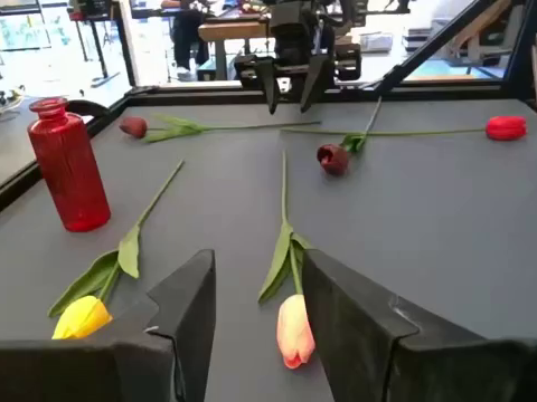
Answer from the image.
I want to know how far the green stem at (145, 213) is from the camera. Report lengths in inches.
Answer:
Approx. 16.0 inches.
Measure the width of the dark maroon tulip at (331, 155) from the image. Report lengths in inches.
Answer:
Approx. 1.4 inches.
